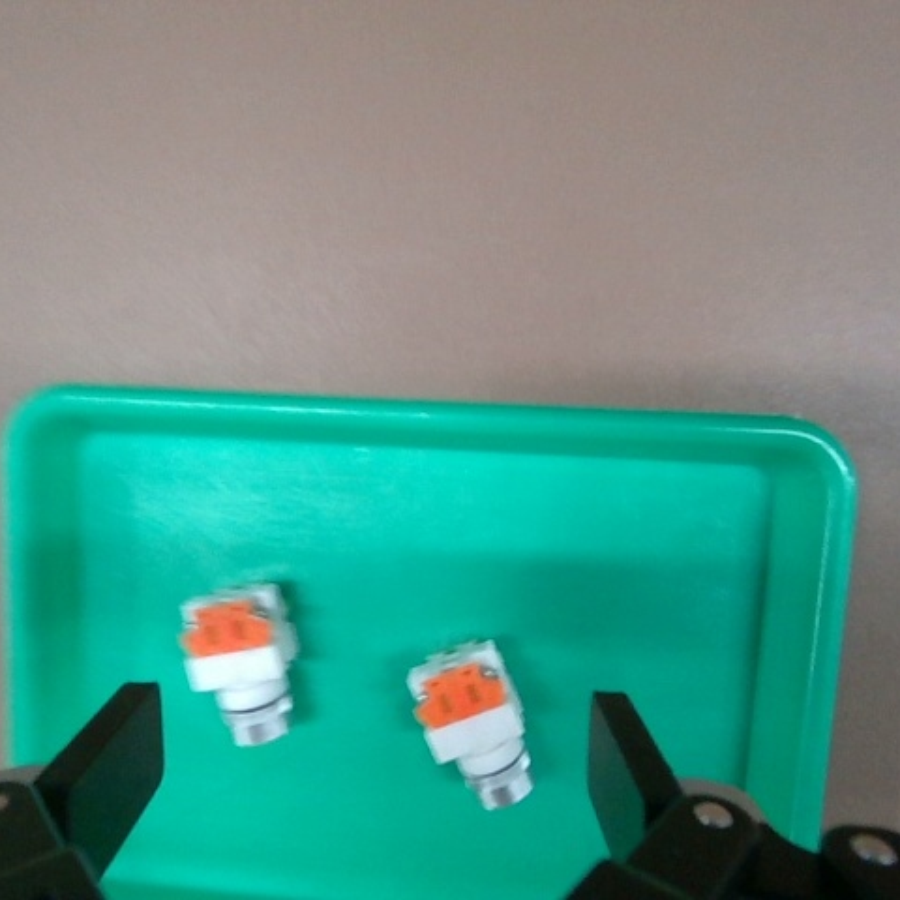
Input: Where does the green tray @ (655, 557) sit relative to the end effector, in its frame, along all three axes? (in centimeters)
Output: right 11, up 1, forward 14
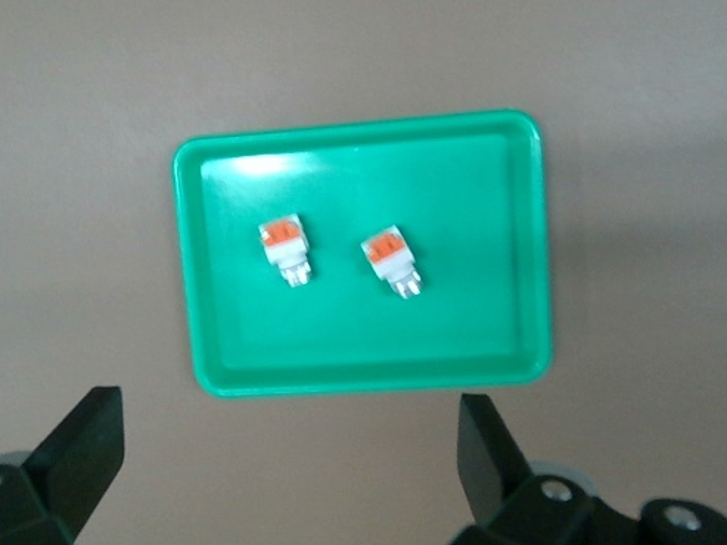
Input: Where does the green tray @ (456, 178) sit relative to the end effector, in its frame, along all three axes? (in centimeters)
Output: right 13, up 6, forward 38
